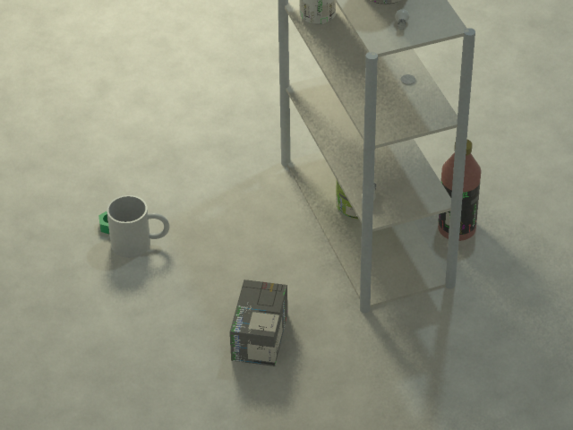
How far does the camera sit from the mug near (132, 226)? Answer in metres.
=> 2.98 metres
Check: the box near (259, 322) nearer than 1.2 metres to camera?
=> No
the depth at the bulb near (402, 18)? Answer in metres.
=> 2.59 metres
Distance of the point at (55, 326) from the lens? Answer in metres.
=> 2.92 metres
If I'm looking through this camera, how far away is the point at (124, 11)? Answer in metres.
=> 3.54 metres
